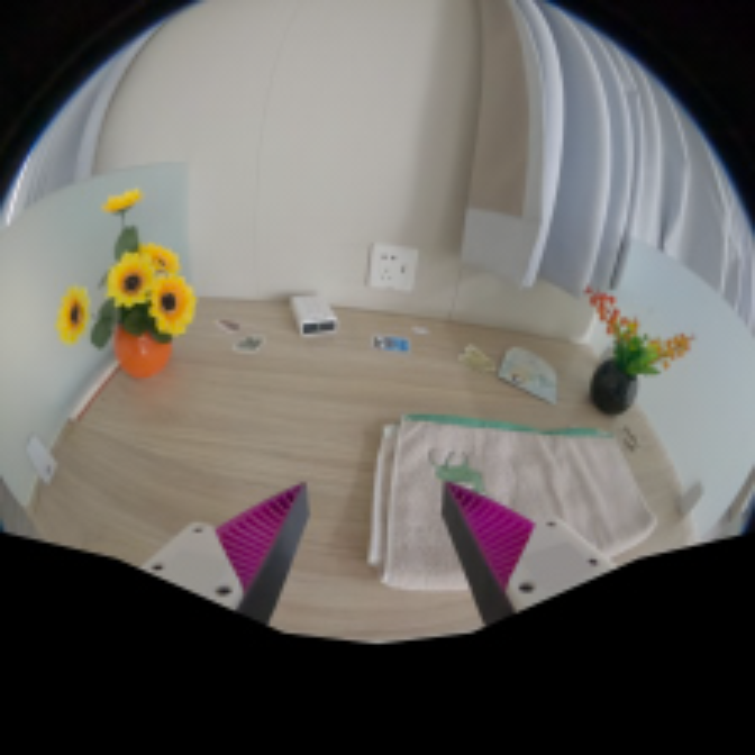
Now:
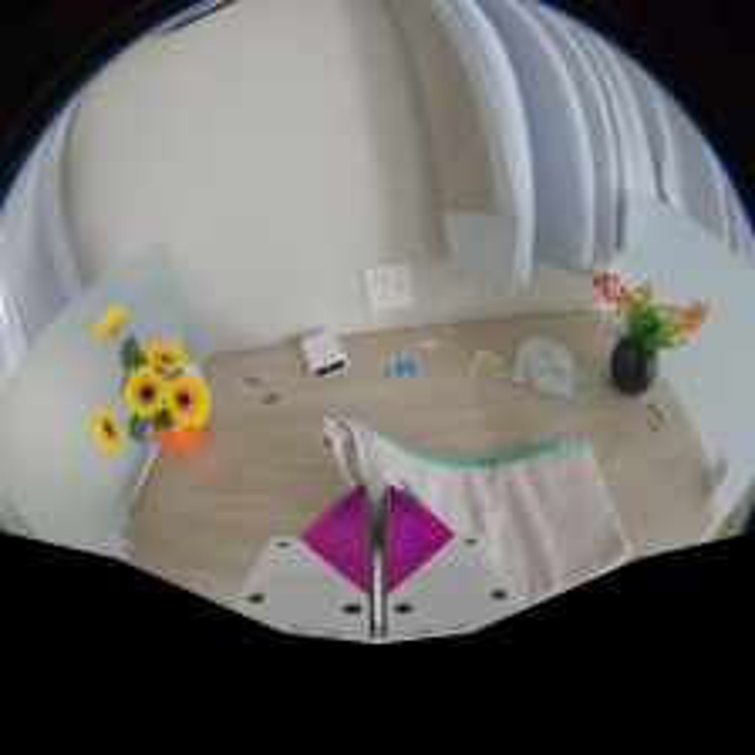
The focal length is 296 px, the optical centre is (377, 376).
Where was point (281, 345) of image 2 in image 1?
[268, 301]
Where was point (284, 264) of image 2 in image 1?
[299, 218]
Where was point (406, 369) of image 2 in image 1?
[396, 345]
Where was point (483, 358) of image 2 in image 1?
[472, 353]
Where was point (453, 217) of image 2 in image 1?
[476, 213]
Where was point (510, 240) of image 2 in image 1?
[530, 239]
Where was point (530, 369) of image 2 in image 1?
[517, 371]
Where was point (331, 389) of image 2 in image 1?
[317, 347]
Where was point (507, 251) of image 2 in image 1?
[525, 248]
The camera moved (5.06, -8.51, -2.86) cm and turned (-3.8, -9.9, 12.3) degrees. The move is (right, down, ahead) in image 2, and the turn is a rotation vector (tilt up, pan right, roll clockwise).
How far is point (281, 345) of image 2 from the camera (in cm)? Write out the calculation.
Match in image 1: (268, 301)
Lens distortion: too large to triangulate
Depth: about 62.9 cm
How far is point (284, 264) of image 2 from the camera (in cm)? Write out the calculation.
Match in image 1: (299, 218)
Lens distortion: too large to triangulate
Depth: about 51.1 cm
